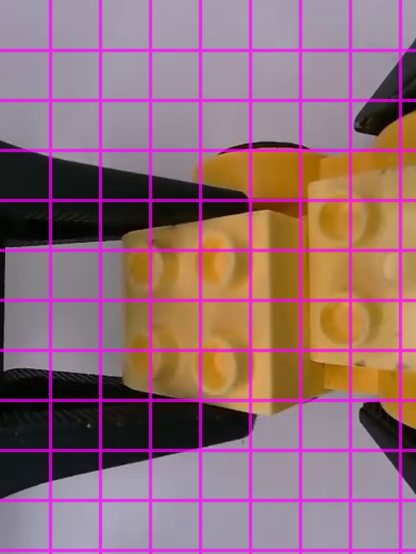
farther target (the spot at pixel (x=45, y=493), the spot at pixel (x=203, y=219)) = spot at pixel (x=45, y=493)
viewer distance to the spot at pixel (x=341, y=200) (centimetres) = 6.8
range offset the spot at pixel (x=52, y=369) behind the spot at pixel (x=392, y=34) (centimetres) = 10.3
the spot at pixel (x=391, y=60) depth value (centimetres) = 10.0
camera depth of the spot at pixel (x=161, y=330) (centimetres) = 7.6
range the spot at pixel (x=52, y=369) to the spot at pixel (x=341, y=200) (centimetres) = 17.6
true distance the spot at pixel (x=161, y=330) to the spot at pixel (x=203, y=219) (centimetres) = 2.2
